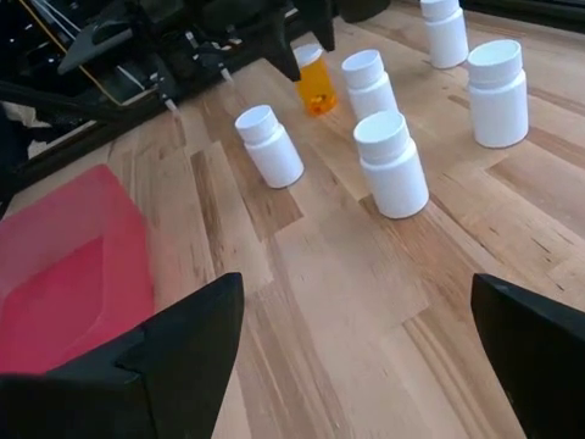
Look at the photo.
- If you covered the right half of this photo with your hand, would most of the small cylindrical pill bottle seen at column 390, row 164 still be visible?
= no
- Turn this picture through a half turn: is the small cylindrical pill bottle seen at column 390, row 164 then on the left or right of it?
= left
